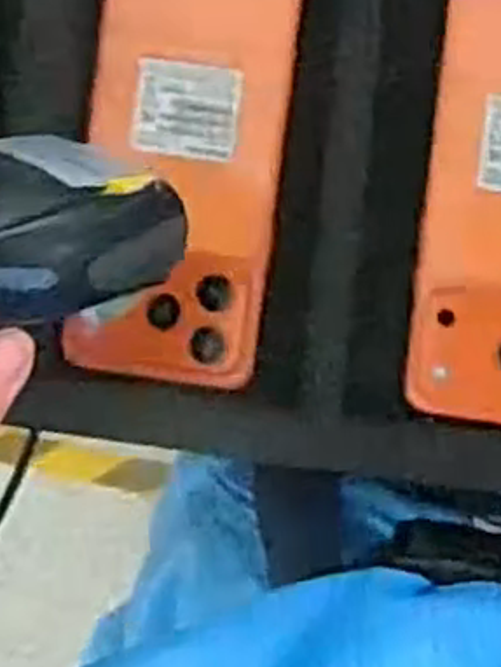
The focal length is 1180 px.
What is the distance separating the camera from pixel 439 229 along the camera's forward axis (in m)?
0.435

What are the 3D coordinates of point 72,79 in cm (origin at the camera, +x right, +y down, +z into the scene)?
(-6.8, -9.8, 45.4)

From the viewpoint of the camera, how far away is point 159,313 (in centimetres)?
45.8

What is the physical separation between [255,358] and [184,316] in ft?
0.104

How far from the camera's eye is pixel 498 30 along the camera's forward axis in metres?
0.423

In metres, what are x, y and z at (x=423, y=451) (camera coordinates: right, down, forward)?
(0.065, 0.044, 0.445)

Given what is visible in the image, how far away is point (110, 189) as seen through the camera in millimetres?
343

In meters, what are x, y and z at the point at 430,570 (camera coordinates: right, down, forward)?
(0.064, 0.084, 0.423)

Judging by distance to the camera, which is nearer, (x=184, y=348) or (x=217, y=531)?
(x=184, y=348)

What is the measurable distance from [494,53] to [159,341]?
166 mm

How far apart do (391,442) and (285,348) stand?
54 mm

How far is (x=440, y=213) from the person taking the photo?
43.5 cm

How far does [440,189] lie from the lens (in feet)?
1.424

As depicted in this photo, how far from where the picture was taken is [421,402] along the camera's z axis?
44.3 centimetres

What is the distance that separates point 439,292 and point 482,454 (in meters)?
0.063

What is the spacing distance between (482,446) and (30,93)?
0.717ft

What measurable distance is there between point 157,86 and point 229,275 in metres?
0.077

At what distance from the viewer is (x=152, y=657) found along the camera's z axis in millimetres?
373

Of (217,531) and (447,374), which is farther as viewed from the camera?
(217,531)

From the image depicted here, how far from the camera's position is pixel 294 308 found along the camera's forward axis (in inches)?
17.78
